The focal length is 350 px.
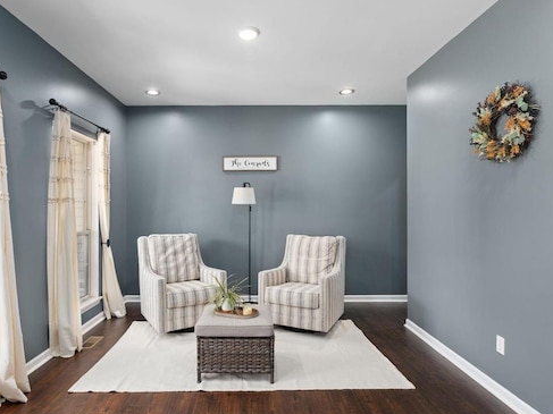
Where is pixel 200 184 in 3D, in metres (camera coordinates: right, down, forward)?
(-1.09, -0.33, 4.86)

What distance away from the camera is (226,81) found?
154 inches

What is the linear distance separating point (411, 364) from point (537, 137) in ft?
6.44

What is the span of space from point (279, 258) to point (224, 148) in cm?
175

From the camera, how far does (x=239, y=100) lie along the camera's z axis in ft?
15.3

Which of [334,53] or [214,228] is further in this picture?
[214,228]

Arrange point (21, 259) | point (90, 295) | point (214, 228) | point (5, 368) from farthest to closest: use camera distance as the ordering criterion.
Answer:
point (214, 228)
point (90, 295)
point (21, 259)
point (5, 368)

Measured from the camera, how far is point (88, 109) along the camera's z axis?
145 inches

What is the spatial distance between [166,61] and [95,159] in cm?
148

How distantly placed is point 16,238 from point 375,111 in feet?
14.8

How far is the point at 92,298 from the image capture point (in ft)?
12.7

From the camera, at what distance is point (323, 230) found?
496cm

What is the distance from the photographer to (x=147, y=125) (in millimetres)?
4819

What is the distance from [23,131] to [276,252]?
3302mm

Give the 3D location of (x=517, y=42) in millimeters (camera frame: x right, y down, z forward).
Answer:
(1590, -1097, 2435)

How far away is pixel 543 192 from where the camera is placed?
2241 millimetres

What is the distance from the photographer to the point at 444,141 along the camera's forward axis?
10.7 feet

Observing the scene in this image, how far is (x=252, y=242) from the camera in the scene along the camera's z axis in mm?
4895

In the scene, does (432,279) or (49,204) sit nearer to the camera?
(49,204)

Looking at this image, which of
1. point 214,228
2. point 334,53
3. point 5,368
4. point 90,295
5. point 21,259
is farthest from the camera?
point 214,228

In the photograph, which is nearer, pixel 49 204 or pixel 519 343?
pixel 519 343

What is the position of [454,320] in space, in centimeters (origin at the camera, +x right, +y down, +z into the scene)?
(151, 97, 311)

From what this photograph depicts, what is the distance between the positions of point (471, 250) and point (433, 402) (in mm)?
1189
